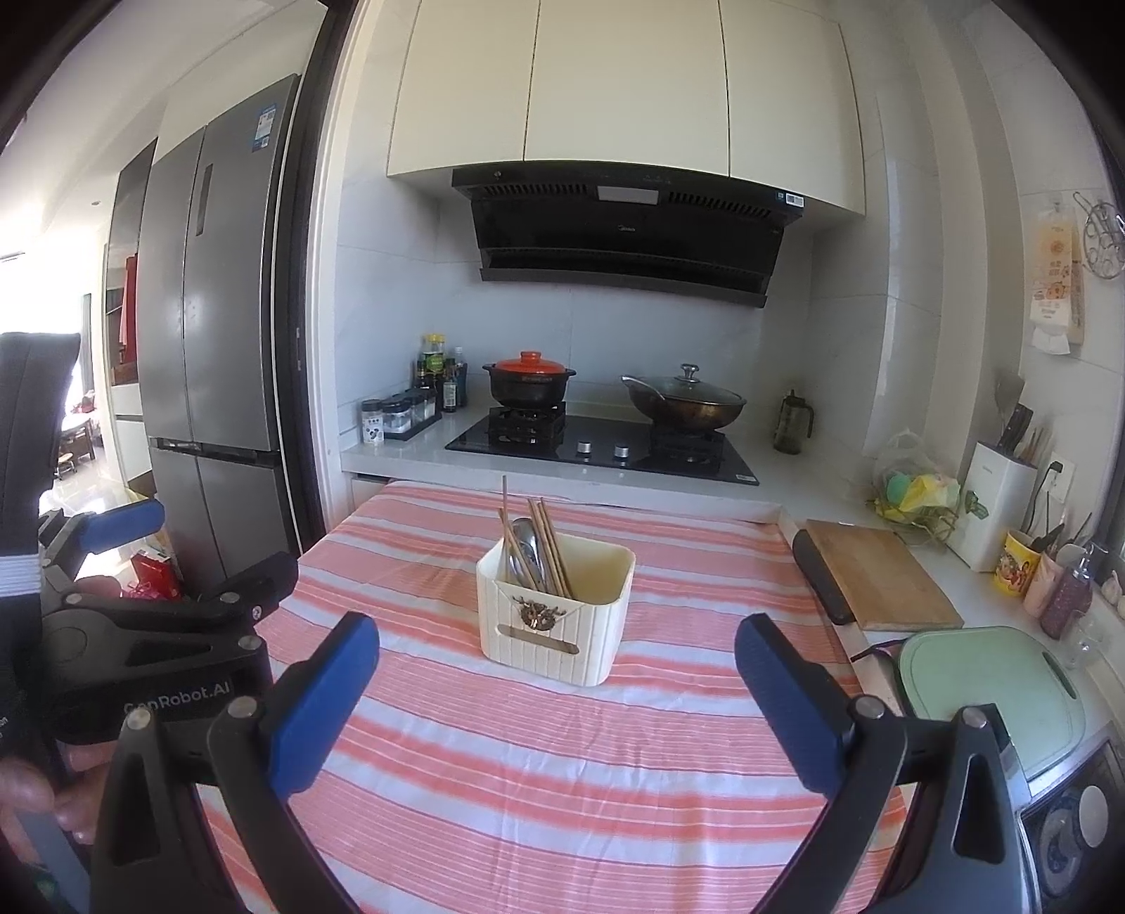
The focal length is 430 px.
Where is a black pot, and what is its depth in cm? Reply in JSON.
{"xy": [513, 388], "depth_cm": 109.6}
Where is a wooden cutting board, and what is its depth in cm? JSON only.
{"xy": [888, 591], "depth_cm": 50.1}
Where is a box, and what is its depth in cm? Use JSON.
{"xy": [564, 639], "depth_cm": 44.1}
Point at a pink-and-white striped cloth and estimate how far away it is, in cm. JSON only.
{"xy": [474, 785], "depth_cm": 33.0}
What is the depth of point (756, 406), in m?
1.320
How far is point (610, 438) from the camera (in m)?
1.178
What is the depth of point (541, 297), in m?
1.314
